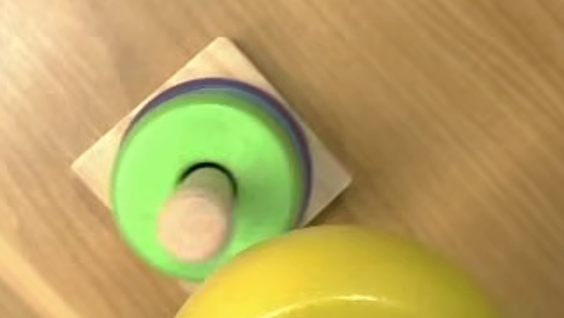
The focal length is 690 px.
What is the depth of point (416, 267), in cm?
8.4
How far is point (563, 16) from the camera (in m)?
0.332
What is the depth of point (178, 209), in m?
0.150
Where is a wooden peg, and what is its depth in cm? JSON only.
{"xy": [200, 214], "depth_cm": 15.0}
